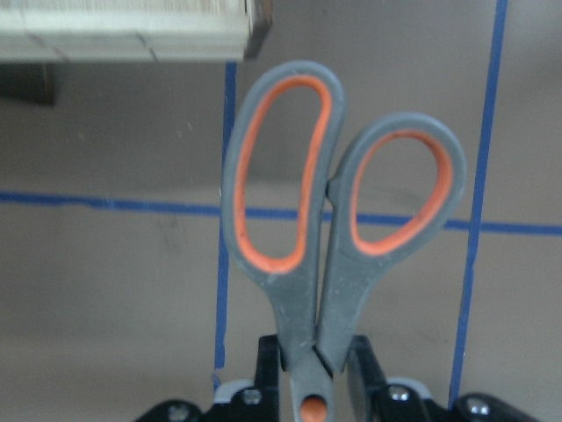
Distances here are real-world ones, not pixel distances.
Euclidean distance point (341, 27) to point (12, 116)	30.0 centimeters
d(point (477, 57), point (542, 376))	32.5 centimeters
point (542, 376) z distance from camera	41.6 centimeters
